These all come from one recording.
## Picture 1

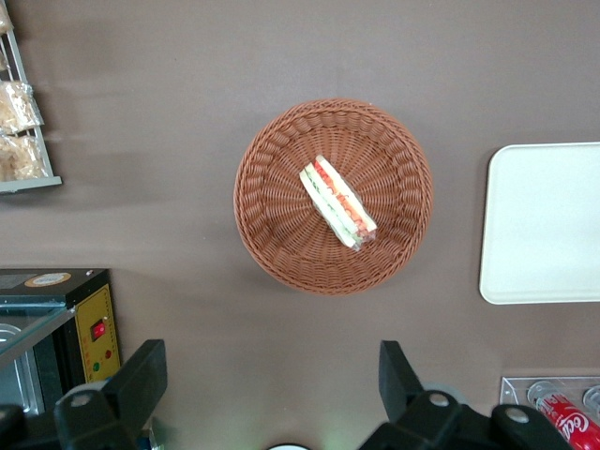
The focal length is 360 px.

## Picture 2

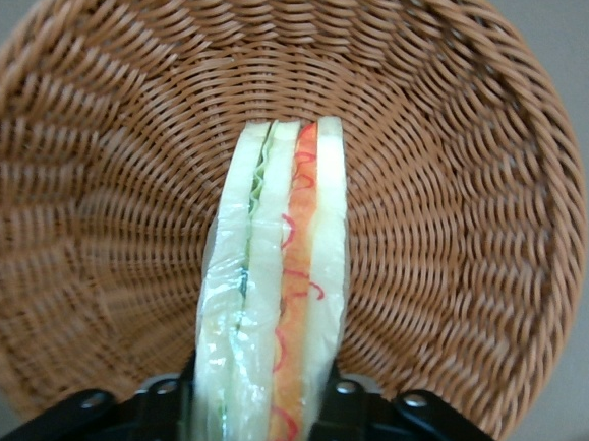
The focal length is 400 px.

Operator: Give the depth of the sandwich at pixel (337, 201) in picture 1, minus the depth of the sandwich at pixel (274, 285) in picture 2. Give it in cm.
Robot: 36.1 centimetres
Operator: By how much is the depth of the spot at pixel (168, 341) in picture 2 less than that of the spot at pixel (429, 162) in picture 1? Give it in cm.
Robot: 34.4 centimetres
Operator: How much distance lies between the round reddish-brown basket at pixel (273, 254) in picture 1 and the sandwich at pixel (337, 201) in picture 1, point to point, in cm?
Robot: 14.6 centimetres
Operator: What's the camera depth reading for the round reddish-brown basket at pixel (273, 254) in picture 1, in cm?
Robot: 57.9 centimetres
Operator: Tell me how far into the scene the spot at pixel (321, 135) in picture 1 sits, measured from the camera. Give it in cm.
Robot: 55.8 centimetres
